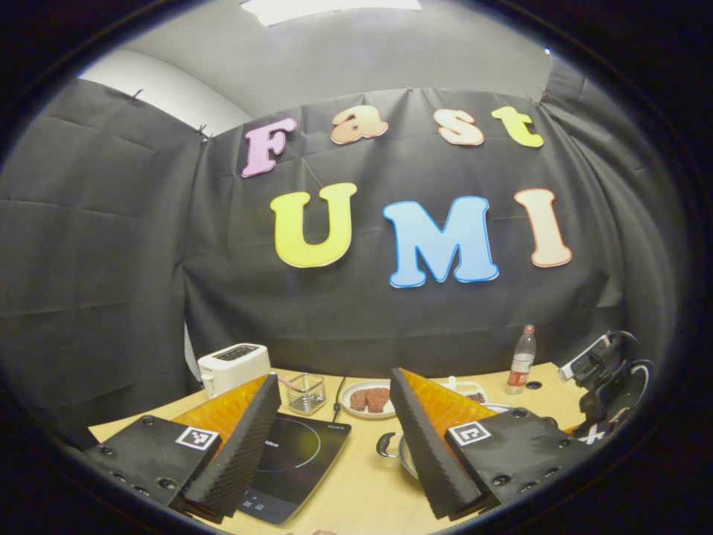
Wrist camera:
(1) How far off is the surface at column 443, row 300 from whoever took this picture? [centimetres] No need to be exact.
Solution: 75 cm
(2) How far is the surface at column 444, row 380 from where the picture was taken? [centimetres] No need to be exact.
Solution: 69 cm
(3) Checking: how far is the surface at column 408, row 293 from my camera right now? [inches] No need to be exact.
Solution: 31 in
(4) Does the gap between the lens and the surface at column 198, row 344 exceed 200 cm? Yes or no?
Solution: no
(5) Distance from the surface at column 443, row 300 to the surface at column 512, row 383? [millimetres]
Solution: 394 mm
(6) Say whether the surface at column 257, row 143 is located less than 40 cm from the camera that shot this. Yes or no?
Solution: no
